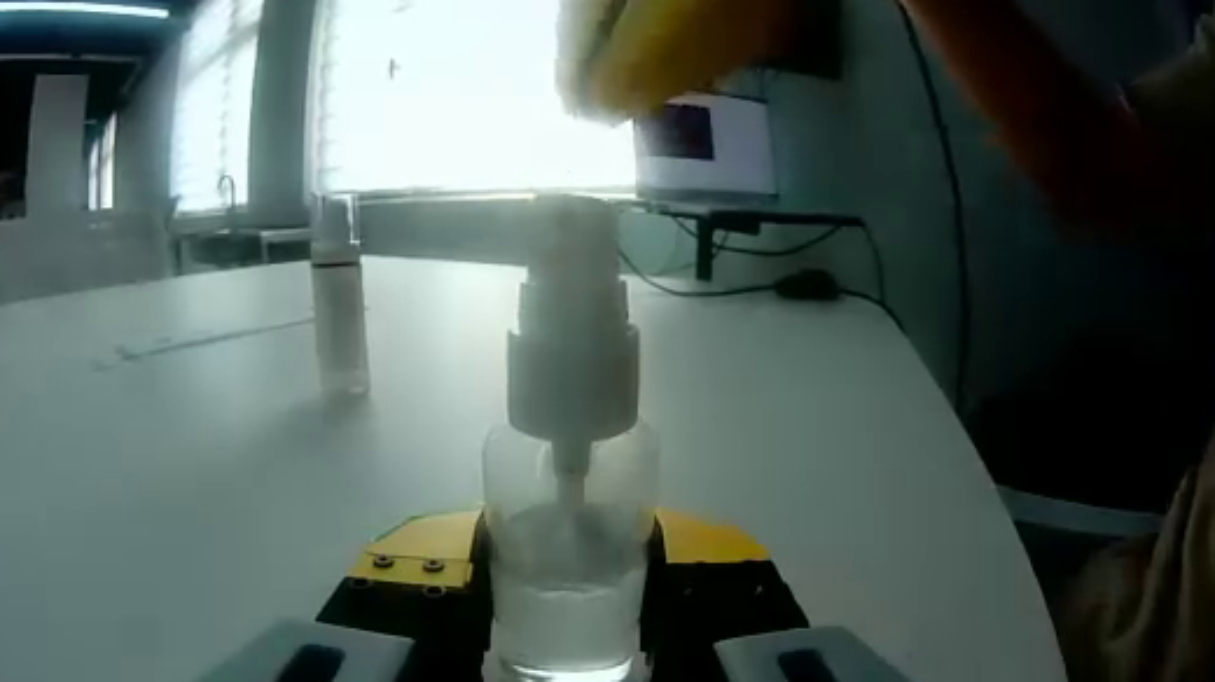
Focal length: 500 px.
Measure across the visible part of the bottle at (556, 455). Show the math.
Real span ≈ 3.1 cm
Opposite edges: (484, 455), (657, 455)
Span in the image = 657 - 484 = 173 px
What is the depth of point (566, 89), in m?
0.078
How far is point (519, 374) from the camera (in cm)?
8.0
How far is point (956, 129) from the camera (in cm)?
63.8
